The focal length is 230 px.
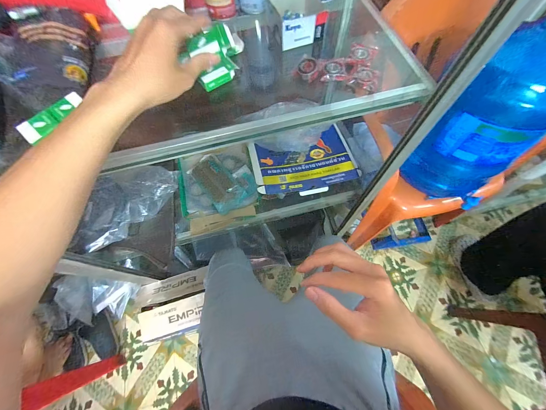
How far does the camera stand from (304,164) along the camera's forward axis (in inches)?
26.82

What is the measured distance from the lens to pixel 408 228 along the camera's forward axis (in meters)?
1.065

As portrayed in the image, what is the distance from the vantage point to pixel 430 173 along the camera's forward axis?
611 millimetres

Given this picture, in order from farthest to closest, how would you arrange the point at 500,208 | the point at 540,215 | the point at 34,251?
the point at 500,208 > the point at 540,215 > the point at 34,251

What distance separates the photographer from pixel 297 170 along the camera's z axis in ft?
2.214

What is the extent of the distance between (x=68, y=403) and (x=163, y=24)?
124.8 cm

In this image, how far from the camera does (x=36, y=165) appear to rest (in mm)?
214

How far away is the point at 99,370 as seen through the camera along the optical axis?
87.8 cm

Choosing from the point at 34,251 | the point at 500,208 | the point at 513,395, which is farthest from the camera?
the point at 500,208

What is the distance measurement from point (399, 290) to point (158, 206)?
0.988m

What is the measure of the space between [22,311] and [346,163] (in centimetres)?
66.9

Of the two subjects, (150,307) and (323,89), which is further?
(150,307)

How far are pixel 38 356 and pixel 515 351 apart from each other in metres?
1.558

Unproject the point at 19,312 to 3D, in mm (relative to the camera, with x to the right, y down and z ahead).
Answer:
(-214, 91, 194)

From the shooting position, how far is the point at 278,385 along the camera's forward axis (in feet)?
1.311

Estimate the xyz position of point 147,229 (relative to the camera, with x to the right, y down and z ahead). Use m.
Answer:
(-0.369, 0.073, 0.676)

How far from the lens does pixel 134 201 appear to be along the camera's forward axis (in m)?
0.640

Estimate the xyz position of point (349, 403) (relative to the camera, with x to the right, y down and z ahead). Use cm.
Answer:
(12.7, 32.8, 38.0)

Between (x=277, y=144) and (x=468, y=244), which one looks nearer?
(x=277, y=144)

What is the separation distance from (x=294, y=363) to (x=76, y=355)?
940 mm

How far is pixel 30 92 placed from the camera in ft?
1.132

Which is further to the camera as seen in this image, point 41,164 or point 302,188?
point 302,188

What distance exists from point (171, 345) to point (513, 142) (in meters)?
1.212
